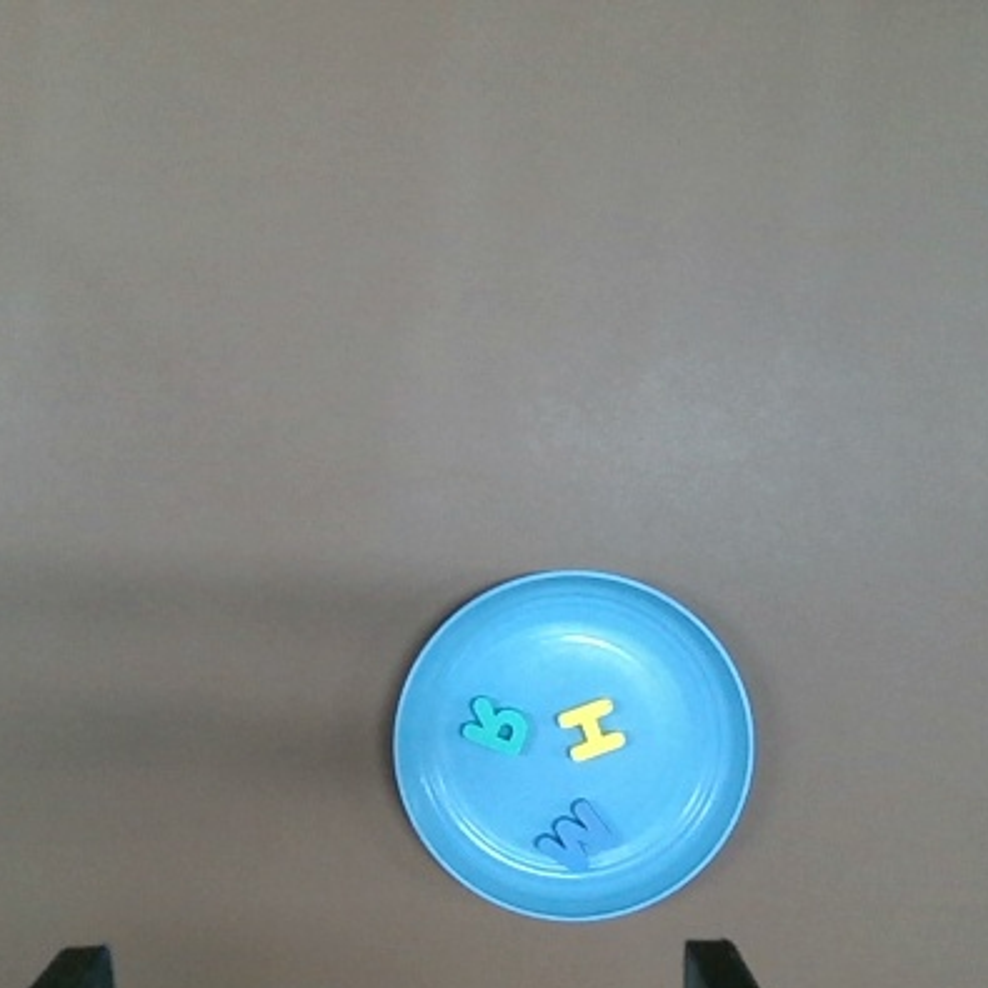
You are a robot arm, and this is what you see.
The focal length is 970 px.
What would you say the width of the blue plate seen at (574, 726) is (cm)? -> 19.7 cm
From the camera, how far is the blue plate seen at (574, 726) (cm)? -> 54.9 cm
